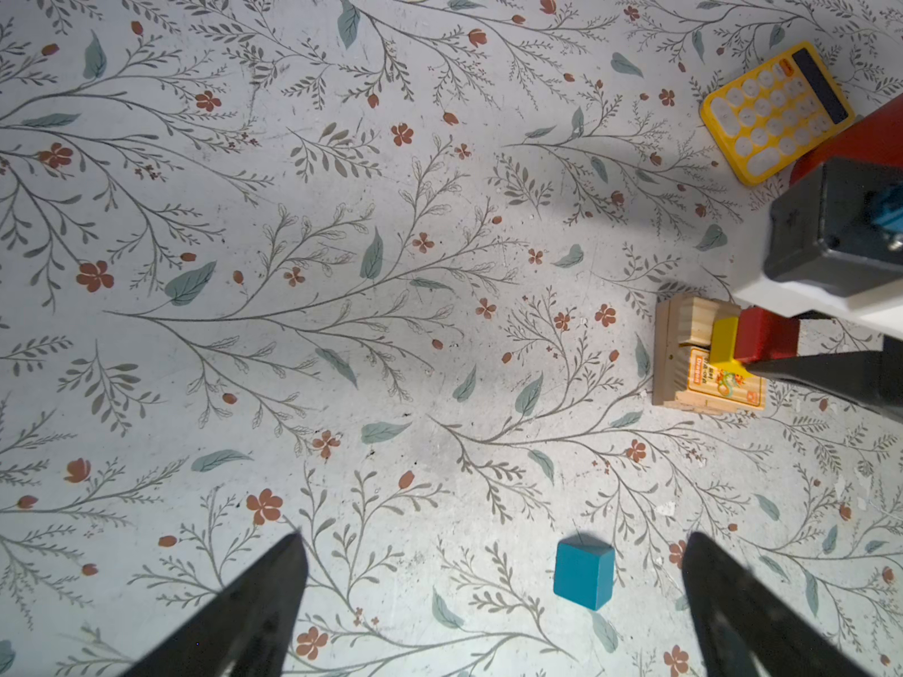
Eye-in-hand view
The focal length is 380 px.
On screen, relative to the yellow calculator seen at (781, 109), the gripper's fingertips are lower.
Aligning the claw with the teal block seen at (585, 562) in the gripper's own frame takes 61 millimeters right and 142 millimeters down.
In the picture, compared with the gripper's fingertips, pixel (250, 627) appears lower.
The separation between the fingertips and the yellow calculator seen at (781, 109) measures 435 millimeters.
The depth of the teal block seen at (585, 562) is 245 millimeters.
